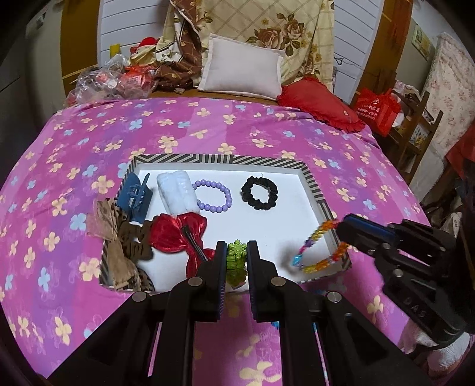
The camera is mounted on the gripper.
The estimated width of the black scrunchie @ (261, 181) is 6 cm.
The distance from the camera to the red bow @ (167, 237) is 21 cm.
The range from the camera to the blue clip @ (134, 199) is 23 cm.
